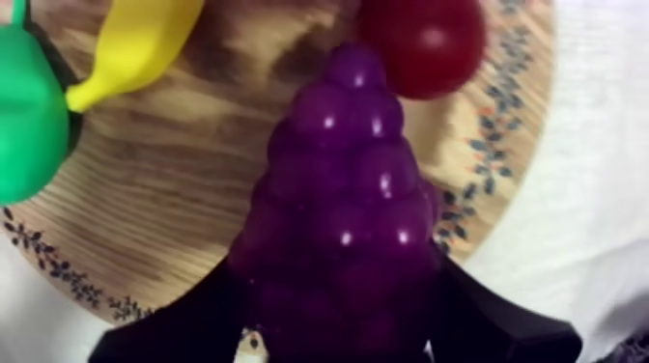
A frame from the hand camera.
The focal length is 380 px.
**Question:** Pixel (155, 223): how much farther than pixel (481, 76) (cm)? Leave out the unit.
**Answer:** 3.1

**Question:** farther from camera: pixel (41, 45) or pixel (297, 238)?
**Answer:** pixel (41, 45)

**Question:** am i right that pixel (307, 205) is further from camera than pixel (99, 153)
**Answer:** no

**Question:** Is pixel (446, 219) less than 8cm out from the lens?
**Answer:** no

